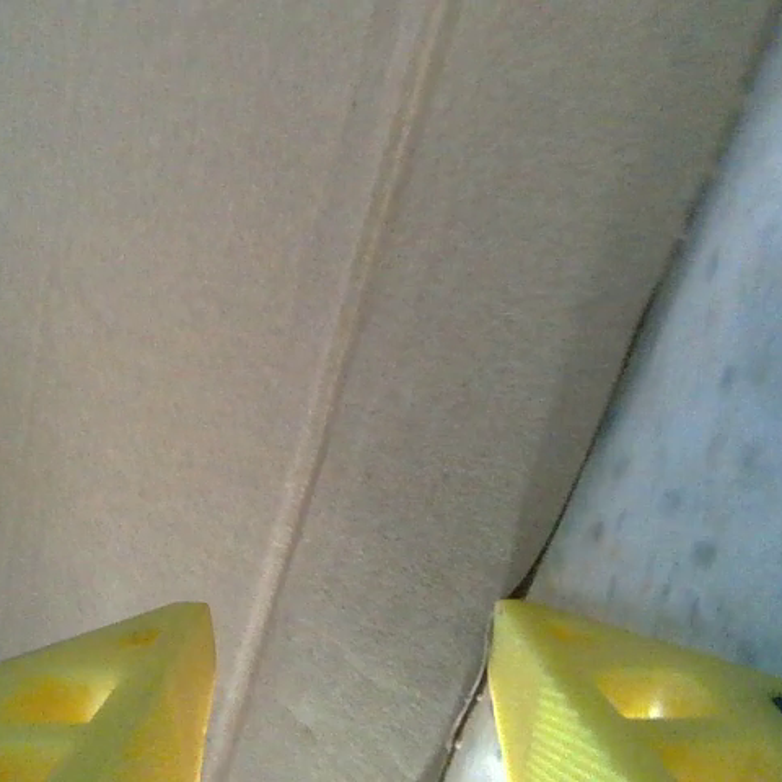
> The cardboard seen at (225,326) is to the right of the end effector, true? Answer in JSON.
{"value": false}
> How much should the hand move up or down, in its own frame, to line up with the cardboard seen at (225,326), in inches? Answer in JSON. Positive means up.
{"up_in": 1.1}
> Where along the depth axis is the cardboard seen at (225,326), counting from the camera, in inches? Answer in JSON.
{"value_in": 5.1}
